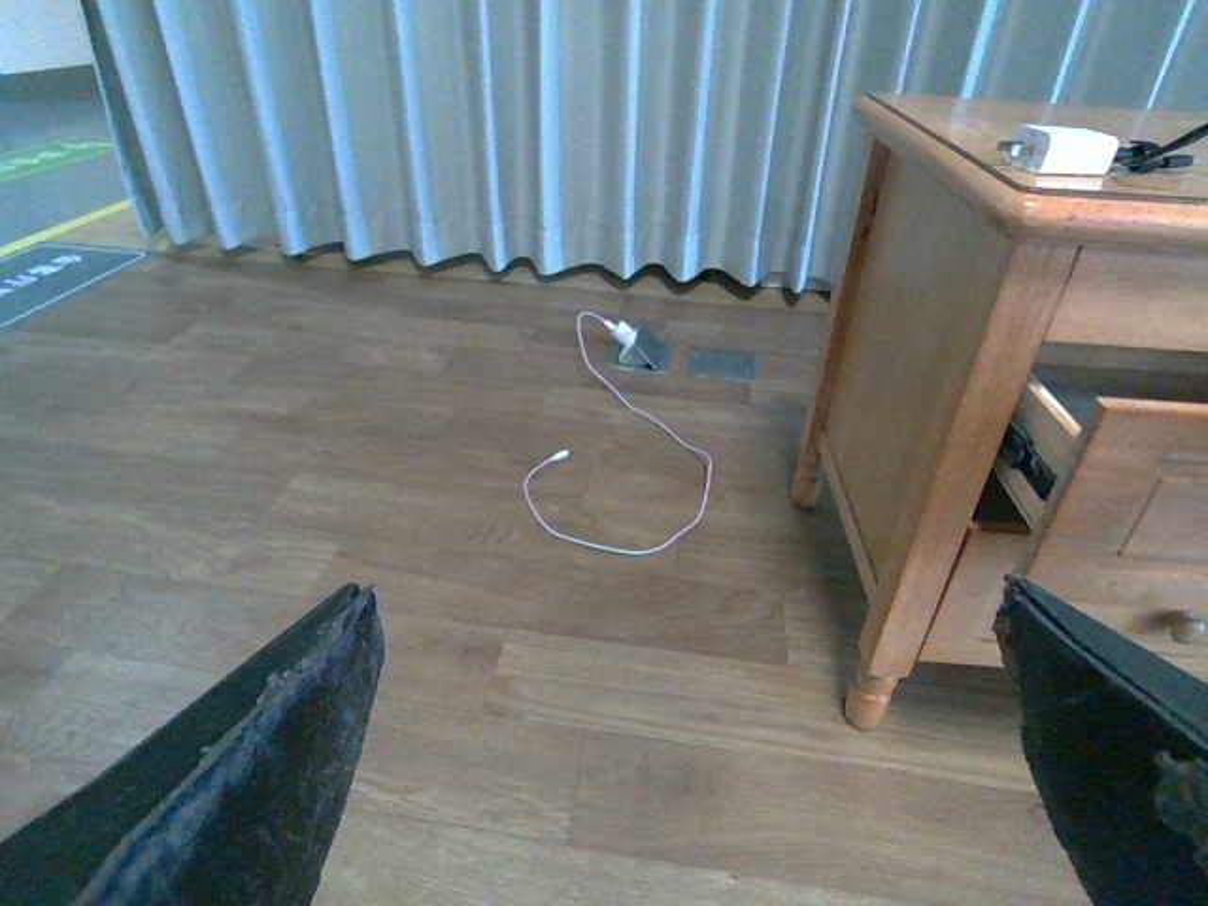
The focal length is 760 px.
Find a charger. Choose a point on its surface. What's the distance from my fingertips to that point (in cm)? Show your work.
Where the fingertips would meet: at (670, 621), depth: about 10.2 cm
Charger: at (1056, 148), depth: about 44.6 cm
Ahead = object depth - fingertip depth = 44.6 - 10.2 = 34.4 cm
Right of the fingertips: about 26.1 cm
Down from the fingertips: about -21.0 cm
Total distance = sqrt(ahead^2 + right^2 + down^2) = sqrt(34.4^2 + 26.1^2 + (-21.0)^2) = 48.0 cm
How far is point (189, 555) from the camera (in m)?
0.917
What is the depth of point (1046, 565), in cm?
49.2
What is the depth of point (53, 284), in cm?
159.7
